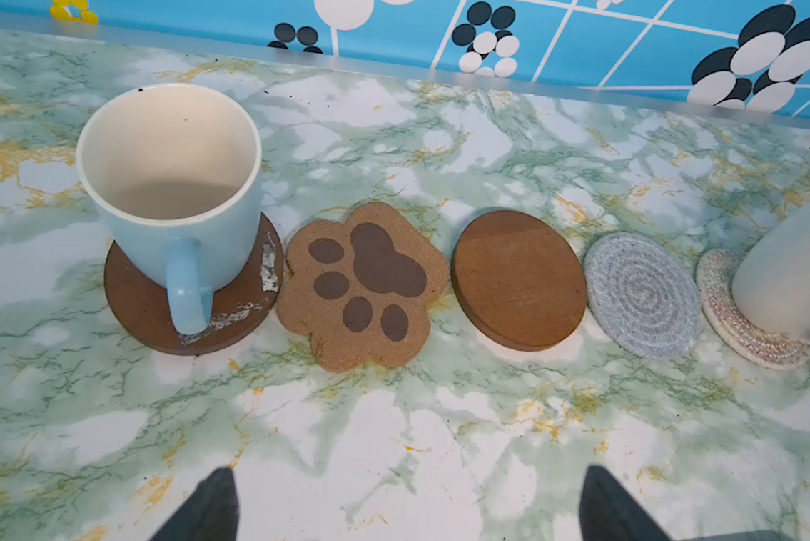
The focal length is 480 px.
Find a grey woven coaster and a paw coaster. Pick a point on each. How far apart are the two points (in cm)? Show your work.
Grey woven coaster: pixel (641, 291), depth ≈ 40.0 cm
Paw coaster: pixel (363, 286), depth ≈ 35.2 cm
Gap across the image ≈ 22.8 cm
Depth gap = 40.0 − 35.2 = 4.8 cm
Total distance = √(gap across the image² + depth gap²) = √(22.8² + 4.8²) = 23.3 cm
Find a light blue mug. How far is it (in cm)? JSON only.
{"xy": [173, 183], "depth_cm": 29.6}
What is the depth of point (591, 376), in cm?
35.9
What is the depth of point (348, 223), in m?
0.376
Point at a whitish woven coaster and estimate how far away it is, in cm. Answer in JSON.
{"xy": [733, 320], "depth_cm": 40.6}
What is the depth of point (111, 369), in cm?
29.7
